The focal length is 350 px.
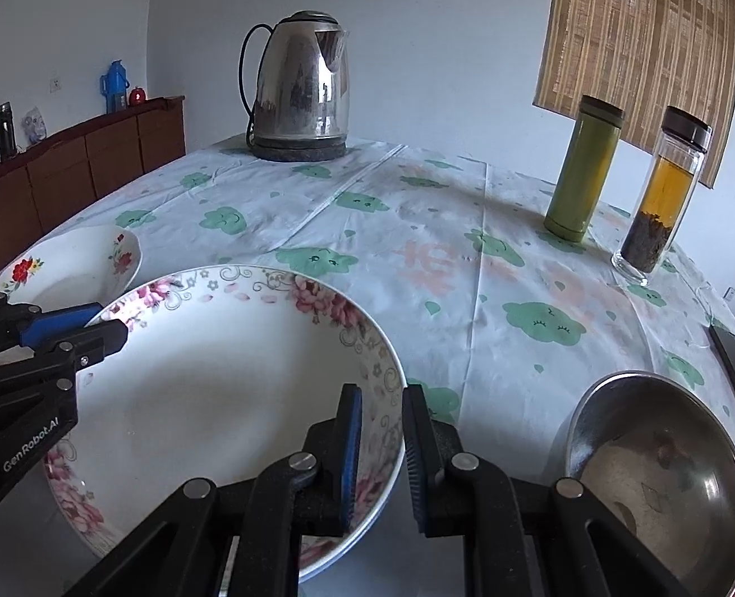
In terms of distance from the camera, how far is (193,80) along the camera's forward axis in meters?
1.71

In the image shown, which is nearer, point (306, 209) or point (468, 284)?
point (468, 284)

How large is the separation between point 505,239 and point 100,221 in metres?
0.46

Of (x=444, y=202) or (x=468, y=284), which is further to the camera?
(x=444, y=202)

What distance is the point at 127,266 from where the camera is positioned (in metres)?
0.21

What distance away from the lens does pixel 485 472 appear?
0.223 ft

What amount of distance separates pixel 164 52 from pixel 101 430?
265.4cm

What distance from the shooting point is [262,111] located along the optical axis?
472 millimetres

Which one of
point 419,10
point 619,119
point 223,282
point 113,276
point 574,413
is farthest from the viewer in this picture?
point 419,10

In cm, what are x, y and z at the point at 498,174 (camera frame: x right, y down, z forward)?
(23.2, -22.2, 55.7)

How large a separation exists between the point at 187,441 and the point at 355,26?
1845mm

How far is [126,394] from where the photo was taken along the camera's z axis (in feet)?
0.47

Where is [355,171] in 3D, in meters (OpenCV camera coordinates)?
(-0.018, -0.178, 0.461)

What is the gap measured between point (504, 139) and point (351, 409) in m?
1.72

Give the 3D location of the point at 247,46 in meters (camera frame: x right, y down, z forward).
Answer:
(-0.705, -1.452, 1.508)

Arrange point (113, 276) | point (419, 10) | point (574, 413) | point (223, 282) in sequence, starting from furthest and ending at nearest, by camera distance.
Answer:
point (419, 10) > point (113, 276) > point (223, 282) > point (574, 413)

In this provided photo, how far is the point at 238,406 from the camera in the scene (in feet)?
0.48

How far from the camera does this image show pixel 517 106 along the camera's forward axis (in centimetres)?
134.3

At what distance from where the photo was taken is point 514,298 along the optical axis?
0.26m

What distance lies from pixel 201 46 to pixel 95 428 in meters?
2.37

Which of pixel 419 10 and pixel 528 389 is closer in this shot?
pixel 528 389

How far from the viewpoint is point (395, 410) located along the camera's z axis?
128mm

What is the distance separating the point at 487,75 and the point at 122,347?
67.74 inches
